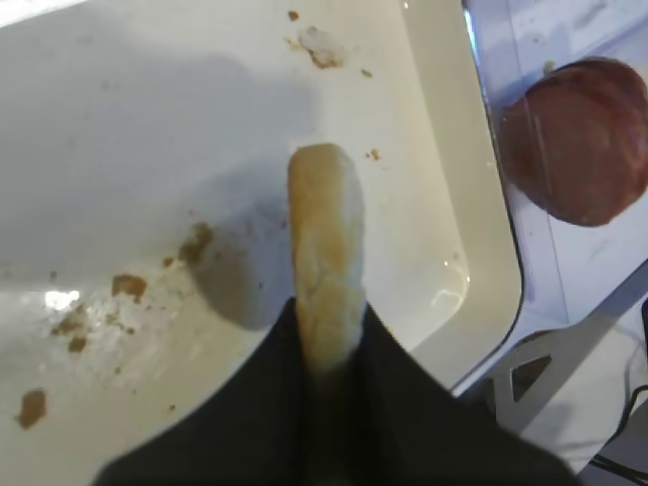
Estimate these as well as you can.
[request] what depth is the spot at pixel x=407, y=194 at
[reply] 9 in.
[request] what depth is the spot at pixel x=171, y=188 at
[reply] 7 in.
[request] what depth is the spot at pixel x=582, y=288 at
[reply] 12 in.
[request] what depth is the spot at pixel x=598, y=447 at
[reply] 19 in.
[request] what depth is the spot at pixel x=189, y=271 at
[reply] 7 in.
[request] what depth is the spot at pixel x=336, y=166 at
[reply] 4 in.
